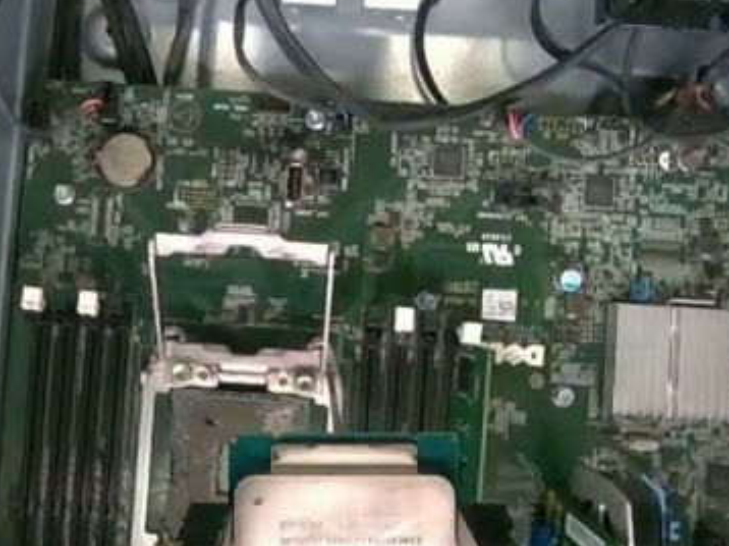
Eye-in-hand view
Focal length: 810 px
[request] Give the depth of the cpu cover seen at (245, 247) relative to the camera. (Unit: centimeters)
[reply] 30.6
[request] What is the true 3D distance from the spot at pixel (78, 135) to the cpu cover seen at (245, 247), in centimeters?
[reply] 7.8
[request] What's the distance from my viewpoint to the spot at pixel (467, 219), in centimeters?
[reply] 31.1
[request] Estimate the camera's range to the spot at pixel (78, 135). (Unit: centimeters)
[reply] 30.1
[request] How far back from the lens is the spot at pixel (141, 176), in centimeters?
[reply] 29.7
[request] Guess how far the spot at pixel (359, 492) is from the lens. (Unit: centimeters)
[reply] 16.0
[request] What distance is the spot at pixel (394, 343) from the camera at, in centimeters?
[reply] 30.5
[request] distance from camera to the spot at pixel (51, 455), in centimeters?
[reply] 29.8
